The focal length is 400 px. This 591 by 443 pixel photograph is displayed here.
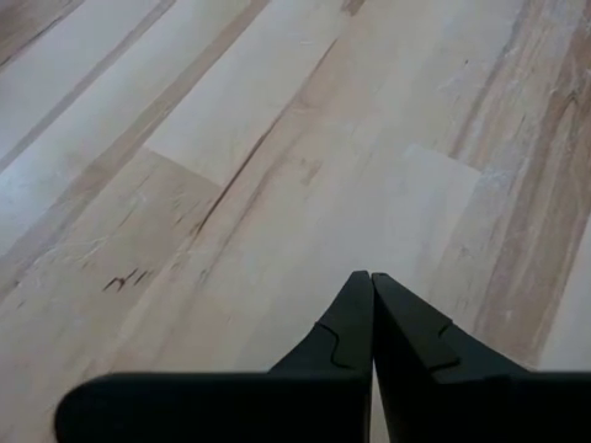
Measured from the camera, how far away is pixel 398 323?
0.073 m

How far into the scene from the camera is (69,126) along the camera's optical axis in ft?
0.622

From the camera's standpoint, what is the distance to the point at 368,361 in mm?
61

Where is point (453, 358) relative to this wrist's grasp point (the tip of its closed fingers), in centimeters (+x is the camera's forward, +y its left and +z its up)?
(-4.8, -0.3, -0.2)

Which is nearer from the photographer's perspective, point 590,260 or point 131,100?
point 590,260

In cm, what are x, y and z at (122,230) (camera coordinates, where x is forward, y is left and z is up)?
(16.5, 6.8, -0.4)

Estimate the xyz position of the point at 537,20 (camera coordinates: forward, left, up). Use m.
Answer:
(0.187, -0.121, 0.101)

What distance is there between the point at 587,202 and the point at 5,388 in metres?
0.225

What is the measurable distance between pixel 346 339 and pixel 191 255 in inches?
4.03

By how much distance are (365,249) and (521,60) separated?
4.79 inches

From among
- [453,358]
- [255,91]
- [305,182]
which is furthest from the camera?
[255,91]

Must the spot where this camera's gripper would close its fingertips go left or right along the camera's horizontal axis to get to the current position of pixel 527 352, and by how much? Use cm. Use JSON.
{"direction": "right", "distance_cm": 5.8}

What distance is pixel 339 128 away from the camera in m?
0.173

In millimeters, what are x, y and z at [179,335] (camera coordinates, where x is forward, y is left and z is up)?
(145, 41, -40)

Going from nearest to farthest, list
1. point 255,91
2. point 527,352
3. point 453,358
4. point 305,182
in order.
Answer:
point 453,358, point 527,352, point 305,182, point 255,91

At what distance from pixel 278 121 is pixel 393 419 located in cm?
13.3

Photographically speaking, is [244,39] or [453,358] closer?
[453,358]

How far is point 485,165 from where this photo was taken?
0.520ft

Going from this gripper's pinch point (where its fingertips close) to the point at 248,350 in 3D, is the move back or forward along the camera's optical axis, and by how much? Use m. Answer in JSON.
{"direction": "forward", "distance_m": 0.033}

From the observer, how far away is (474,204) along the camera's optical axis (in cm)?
15.2

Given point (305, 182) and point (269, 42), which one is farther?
point (269, 42)

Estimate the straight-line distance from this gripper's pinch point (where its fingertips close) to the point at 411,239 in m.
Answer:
0.050

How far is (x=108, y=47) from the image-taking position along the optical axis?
20.8cm

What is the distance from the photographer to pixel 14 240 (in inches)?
6.64

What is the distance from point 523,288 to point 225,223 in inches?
4.54

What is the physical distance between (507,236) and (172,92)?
16.0cm

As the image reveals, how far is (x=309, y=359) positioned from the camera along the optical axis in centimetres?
6.1
